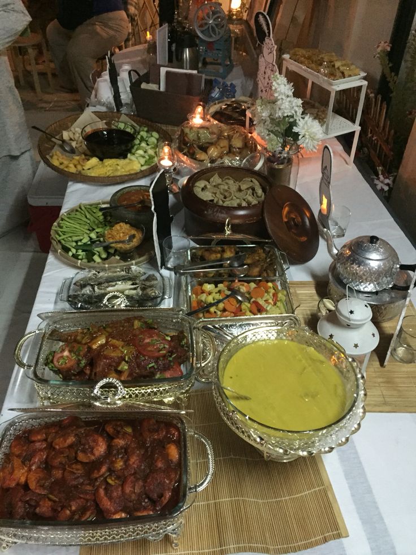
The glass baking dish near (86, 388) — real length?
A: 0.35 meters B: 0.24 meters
A

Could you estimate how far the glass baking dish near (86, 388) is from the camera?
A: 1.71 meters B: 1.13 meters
B

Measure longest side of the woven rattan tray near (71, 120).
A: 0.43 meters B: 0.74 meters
A

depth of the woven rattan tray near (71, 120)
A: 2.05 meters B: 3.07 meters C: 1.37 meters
A

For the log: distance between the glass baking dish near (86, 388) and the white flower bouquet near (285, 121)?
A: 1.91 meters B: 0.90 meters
B

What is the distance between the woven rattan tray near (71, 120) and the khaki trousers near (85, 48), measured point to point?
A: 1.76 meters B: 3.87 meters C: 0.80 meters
A

